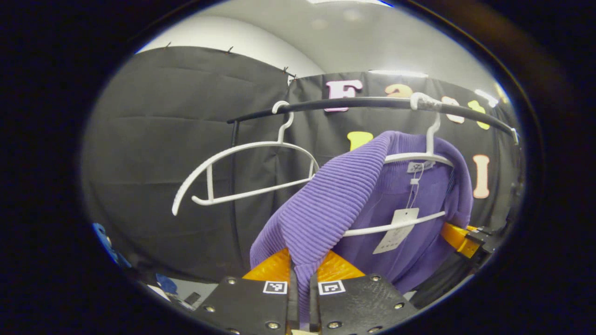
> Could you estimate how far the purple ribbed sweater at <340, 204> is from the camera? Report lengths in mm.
109 mm, roughly.
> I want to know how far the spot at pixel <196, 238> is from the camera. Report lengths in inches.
Approximately 25.2 in.
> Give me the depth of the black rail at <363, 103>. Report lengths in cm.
Approximately 18.0 cm.
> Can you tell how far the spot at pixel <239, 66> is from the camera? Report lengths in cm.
Approximately 80.7 cm.
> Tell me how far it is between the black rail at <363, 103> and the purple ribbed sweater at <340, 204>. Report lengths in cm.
Estimated: 16.9 cm.
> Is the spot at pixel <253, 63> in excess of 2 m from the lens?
No.
